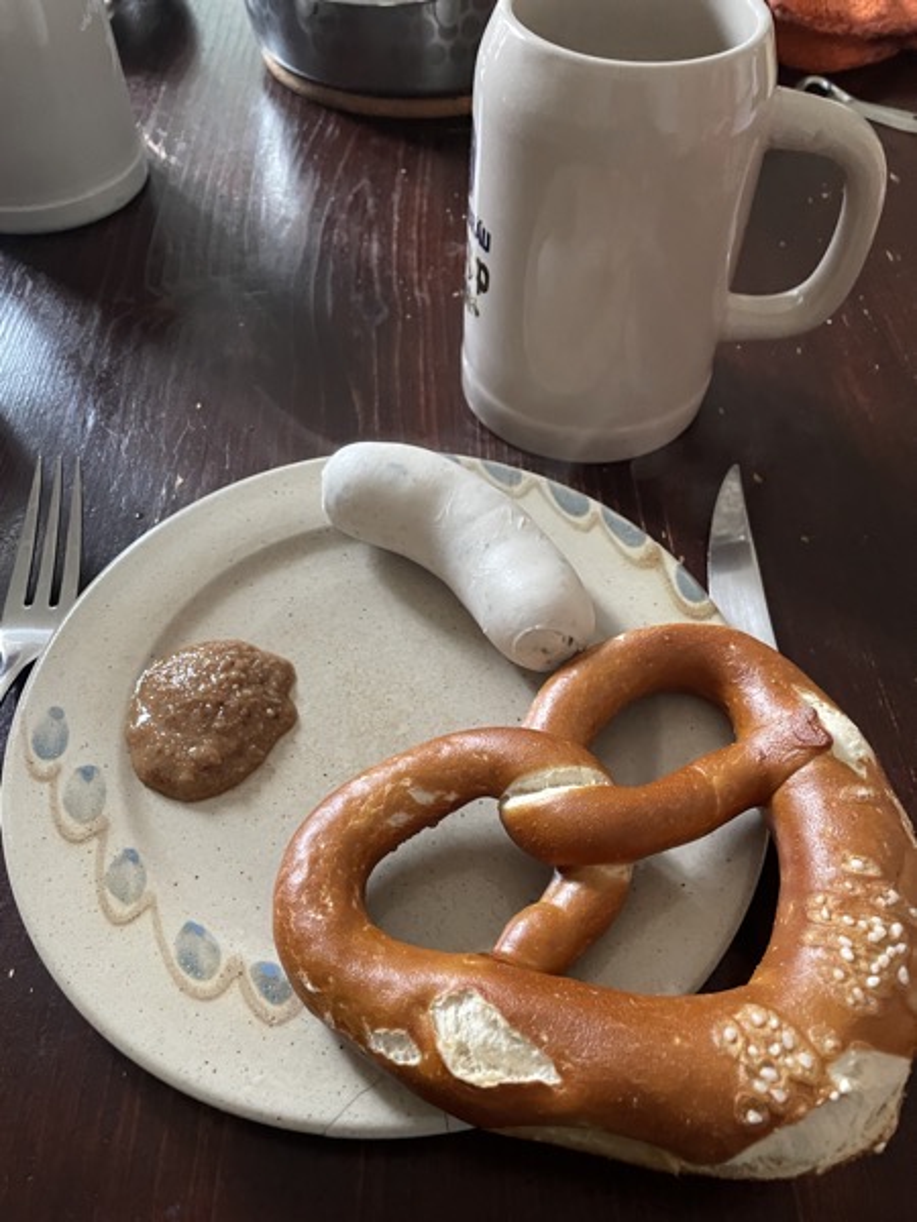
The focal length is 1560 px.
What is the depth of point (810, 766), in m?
0.46
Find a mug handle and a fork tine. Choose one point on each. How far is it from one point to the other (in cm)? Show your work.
Mug handle: pixel (850, 227), depth ~ 53.2 cm
Fork tine: pixel (49, 542), depth ~ 54.2 cm
Difference across the image ~ 29.6 cm
Depth difference = 54.2 - 53.2 = 1.0 cm
Distance = sqrt(difference across the image**2 + depth difference**2) = sqrt(29.6**2 + 1.0**2) = 29.6 cm
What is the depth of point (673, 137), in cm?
47.8
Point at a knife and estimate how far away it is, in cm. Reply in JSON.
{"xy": [736, 563], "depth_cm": 54.4}
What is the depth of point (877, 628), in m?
0.54
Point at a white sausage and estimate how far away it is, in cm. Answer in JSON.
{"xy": [463, 546], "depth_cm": 50.8}
